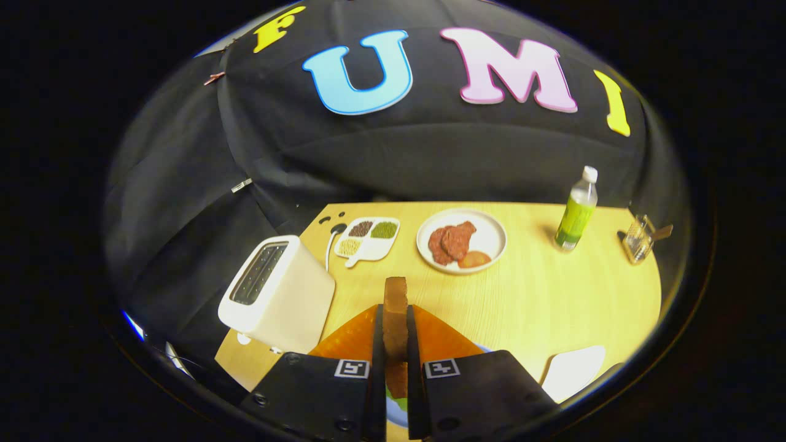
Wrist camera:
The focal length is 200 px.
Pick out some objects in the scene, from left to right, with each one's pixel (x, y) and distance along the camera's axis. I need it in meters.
1. white toaster: [280, 297], 0.241 m
2. white divided tray: [369, 249], 0.479 m
3. red meat piece: [439, 256], 0.414 m
4. red meat piece: [455, 240], 0.424 m
5. white plate: [490, 237], 0.438 m

